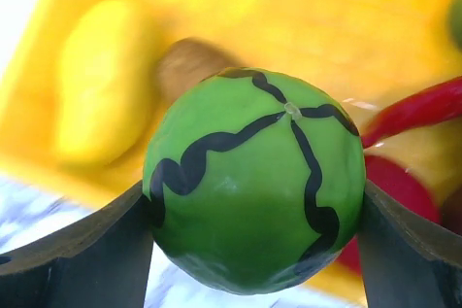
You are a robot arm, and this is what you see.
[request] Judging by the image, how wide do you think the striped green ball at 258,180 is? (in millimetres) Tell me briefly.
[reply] Looks like 67 mm.
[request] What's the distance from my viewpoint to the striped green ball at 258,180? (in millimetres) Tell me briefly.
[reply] I'd estimate 97 mm.
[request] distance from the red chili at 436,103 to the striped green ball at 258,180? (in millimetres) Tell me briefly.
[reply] Around 196 mm, point to point.
